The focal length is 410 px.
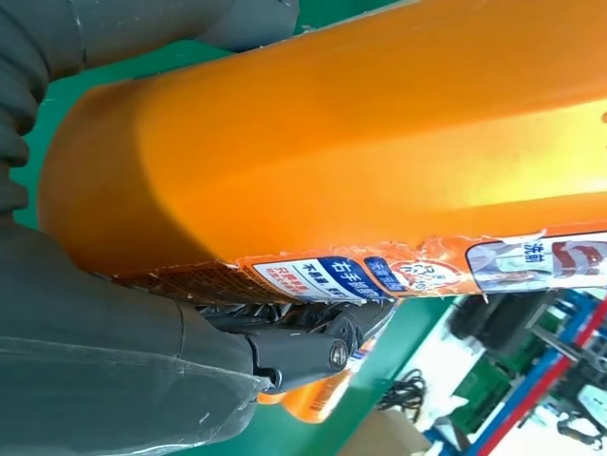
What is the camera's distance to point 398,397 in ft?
2.78

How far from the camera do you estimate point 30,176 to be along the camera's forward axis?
0.24 metres

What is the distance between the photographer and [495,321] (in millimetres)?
888

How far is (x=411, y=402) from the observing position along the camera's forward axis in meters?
0.87

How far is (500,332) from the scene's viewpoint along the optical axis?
89.7 centimetres

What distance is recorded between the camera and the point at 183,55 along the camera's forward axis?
26.9cm

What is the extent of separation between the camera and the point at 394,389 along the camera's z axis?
84.6cm
